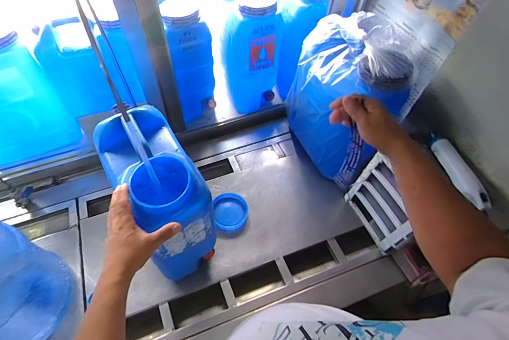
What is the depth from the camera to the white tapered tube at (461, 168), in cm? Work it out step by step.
Edges: (431, 135), (489, 208)
Physical size parallel to the image plane ≈ 21.4 cm
Size in the image = √((489 - 431)² + (208 - 135)²) = 93 px
Focal length ≈ 290 px
Depth = focal length × physical size / size in the image = 290 × 21.4 / 93 = 66.7 cm
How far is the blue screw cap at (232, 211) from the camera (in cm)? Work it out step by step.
Edges: (230, 192), (230, 235)
Physical size parallel to the image plane ≈ 13.4 cm
Size in the image = 235 - 192 = 43 px
Depth = focal length × physical size / size in the image = 290 × 13.4 / 43 = 90.4 cm
